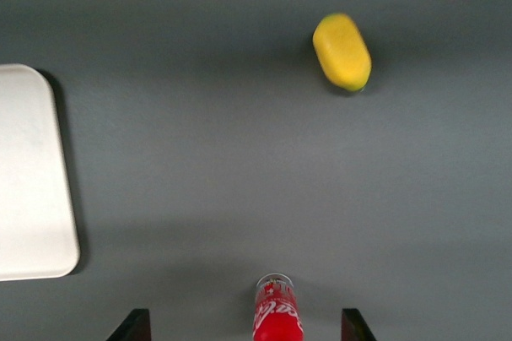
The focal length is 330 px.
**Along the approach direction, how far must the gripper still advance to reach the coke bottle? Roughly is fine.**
13 cm.

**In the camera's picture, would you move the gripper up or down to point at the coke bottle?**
Down.

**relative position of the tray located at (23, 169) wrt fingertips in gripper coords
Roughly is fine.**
Left: 30 cm, up: 6 cm, forward: 26 cm.

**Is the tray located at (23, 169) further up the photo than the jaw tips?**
Yes.

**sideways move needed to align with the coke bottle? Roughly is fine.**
Right: 2 cm.

